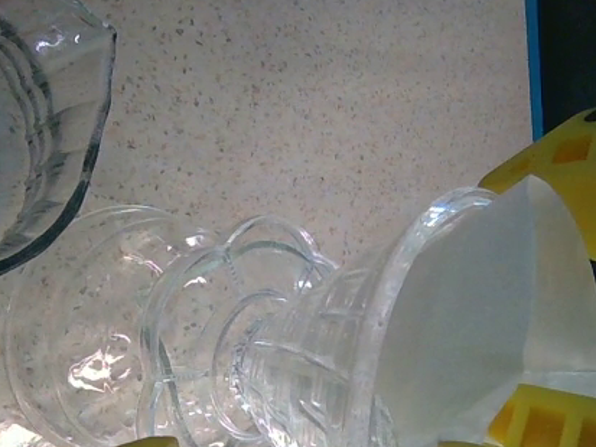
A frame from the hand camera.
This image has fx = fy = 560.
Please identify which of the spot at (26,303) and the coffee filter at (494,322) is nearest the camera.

the coffee filter at (494,322)

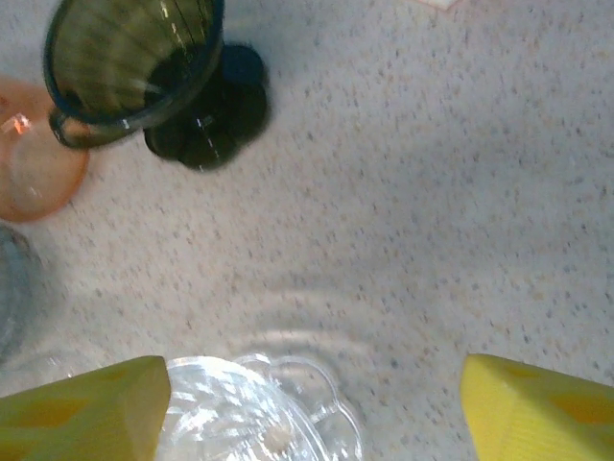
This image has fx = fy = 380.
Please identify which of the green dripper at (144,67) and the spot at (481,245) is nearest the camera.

the spot at (481,245)

